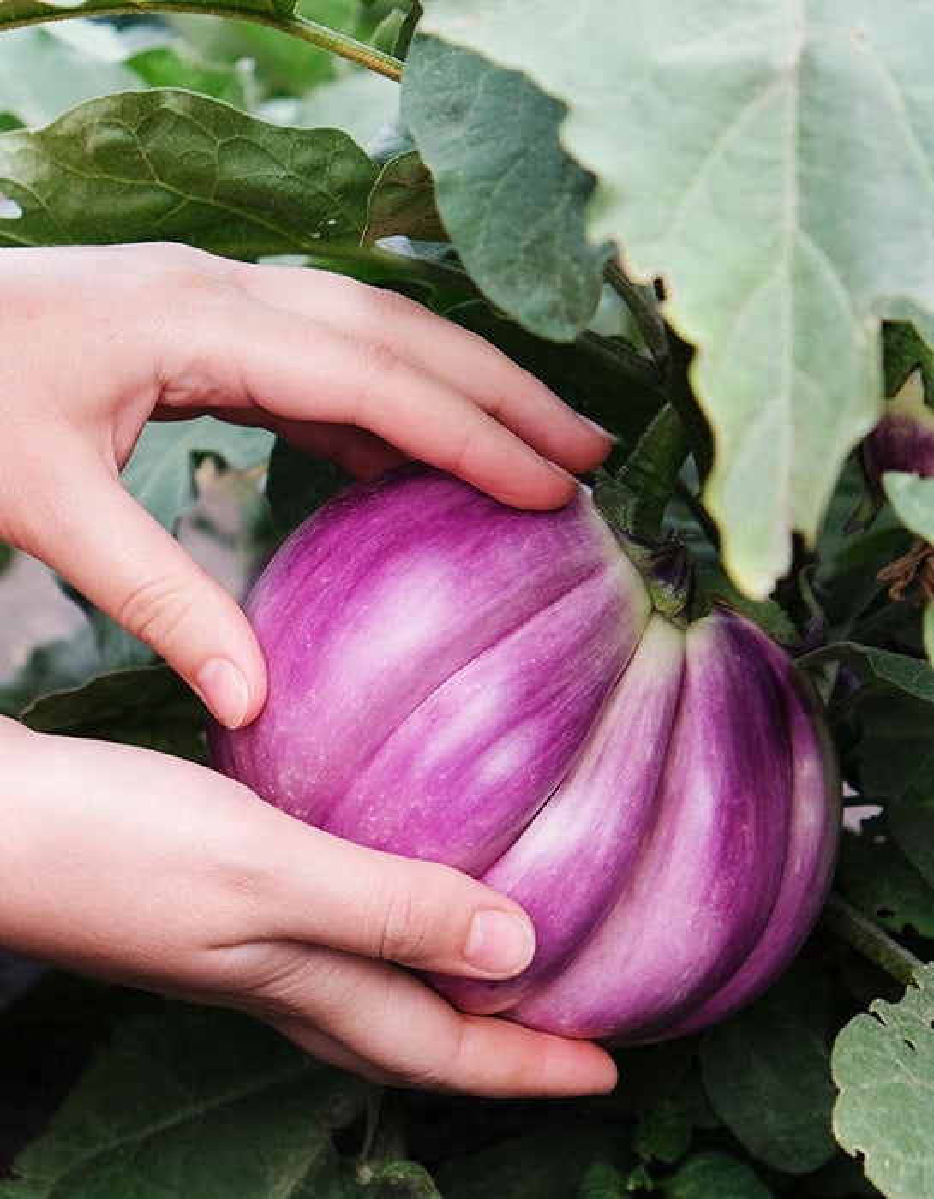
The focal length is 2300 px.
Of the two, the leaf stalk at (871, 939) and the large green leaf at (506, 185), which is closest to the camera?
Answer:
the large green leaf
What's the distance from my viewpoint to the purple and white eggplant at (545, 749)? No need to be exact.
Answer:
43 cm
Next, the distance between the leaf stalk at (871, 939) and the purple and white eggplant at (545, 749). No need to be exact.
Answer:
12 cm
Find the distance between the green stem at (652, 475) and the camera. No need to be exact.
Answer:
48 cm
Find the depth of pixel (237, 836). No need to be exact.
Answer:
43 cm
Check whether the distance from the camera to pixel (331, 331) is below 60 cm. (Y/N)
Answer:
Y
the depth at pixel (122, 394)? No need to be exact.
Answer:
45 cm
